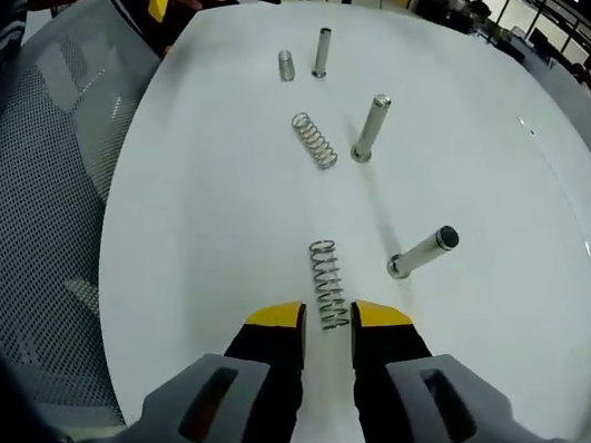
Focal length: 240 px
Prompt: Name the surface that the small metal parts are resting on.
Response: A white tabletop

Prompt: How far back from the lens is the spot at column 400, row 170?
Response: 17.1 centimetres.

Prompt: Give the depth of the spot at column 366, row 101 relative to the camera.
Response: 20.9 centimetres.

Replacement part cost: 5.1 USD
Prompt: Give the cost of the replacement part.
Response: 5.1 USD

Prompt: How far back from the lens is the spring at column 330, row 284?
Response: 13.4 centimetres.

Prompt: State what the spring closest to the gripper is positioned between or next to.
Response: The closest spring is between the tips of the gripper's two fingers.

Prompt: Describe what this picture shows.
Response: A gripper with yellow-tipped black fingers reaches toward a spring on a white table, where other springs and metal pins are laid out beside a grey mesh chair.

